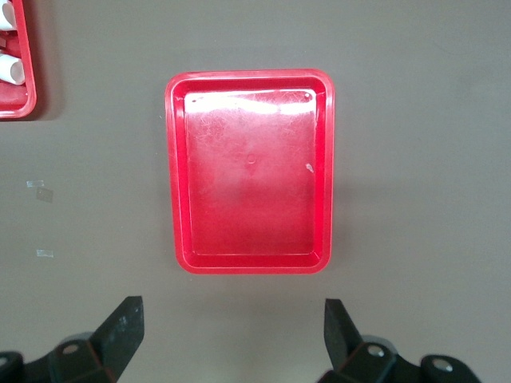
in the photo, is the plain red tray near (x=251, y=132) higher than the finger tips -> yes
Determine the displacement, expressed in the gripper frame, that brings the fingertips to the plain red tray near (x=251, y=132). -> 0.1 inches to the right; 4.7 inches up; 14.4 inches forward
